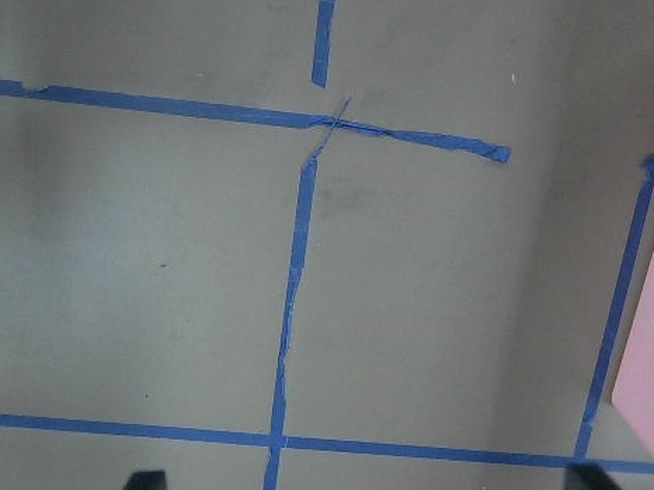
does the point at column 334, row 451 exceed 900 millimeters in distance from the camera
no
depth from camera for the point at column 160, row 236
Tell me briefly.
Maybe 443 millimeters.
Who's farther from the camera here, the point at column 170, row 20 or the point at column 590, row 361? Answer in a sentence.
The point at column 590, row 361 is deeper.
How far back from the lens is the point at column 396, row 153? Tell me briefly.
Roughly 442 millimeters from the viewpoint.
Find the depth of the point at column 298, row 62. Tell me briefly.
About 422 millimeters from the camera.
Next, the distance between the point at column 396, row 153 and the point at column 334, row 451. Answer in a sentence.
The distance is about 228 millimeters.
